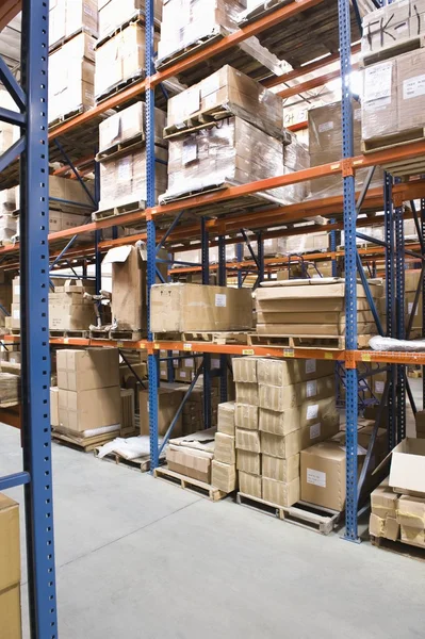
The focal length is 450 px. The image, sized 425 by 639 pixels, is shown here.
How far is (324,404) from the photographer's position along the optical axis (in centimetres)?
495

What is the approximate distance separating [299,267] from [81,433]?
5848 mm

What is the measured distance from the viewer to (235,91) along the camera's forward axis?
481 cm

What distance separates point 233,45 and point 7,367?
7137 mm

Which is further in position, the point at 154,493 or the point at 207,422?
the point at 207,422

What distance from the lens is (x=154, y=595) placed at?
10.4ft

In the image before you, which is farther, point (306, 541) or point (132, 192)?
point (132, 192)

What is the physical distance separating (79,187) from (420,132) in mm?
6027

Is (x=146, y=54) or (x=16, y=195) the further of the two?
(x=16, y=195)

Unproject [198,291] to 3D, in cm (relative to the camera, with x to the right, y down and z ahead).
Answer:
(-16, -33, 531)

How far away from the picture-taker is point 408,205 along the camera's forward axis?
632 centimetres

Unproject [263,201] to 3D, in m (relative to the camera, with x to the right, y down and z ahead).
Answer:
(0.60, -1.39, 5.32)

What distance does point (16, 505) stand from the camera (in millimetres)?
1667

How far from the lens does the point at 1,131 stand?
841cm

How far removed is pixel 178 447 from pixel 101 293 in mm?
2763

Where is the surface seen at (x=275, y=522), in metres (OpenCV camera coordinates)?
(0.60, 1.94, 4.31)

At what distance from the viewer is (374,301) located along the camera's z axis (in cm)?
455

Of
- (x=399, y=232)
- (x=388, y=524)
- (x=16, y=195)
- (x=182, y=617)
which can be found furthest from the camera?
(x=16, y=195)

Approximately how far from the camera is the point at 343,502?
4.27m

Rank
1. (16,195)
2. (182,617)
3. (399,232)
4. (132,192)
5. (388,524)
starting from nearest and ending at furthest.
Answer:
1. (182,617)
2. (388,524)
3. (399,232)
4. (132,192)
5. (16,195)

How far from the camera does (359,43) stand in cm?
491

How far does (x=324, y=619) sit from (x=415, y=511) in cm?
117

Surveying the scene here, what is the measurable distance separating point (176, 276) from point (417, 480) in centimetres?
884
